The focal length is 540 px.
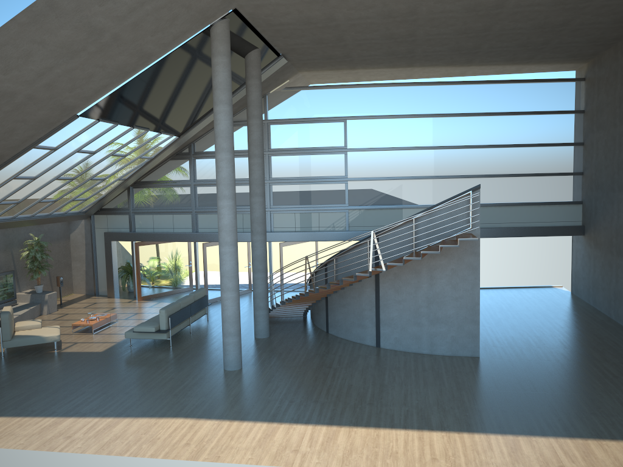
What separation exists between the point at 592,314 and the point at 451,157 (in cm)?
592

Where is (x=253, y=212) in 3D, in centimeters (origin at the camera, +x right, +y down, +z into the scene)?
(-140, -50, 1297)

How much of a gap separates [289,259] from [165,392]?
7685mm

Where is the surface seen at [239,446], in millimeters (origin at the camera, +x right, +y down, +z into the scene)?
(-1032, 3052, 7722)

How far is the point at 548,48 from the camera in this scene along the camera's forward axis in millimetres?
14170

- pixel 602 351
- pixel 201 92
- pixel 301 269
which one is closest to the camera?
pixel 602 351

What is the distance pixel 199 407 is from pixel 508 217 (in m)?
11.5

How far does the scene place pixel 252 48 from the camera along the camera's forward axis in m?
12.5

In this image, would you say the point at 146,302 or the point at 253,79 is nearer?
the point at 253,79

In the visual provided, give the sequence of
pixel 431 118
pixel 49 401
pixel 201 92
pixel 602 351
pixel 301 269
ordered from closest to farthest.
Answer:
pixel 49 401, pixel 602 351, pixel 201 92, pixel 431 118, pixel 301 269

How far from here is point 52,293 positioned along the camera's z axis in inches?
652

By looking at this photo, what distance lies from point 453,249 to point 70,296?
552 inches

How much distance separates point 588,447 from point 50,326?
11706 mm

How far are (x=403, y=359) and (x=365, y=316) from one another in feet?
4.76

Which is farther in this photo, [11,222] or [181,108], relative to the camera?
[11,222]

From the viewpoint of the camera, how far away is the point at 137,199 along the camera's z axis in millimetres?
18188

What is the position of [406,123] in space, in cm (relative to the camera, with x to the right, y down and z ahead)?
(287, -333, 1637)

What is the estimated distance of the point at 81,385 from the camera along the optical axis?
10320mm

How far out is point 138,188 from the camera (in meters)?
18.1

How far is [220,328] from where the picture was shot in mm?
14216

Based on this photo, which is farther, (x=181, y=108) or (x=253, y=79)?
(x=181, y=108)

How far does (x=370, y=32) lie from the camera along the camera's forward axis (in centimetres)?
1222

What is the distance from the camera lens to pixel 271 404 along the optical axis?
30.2 ft
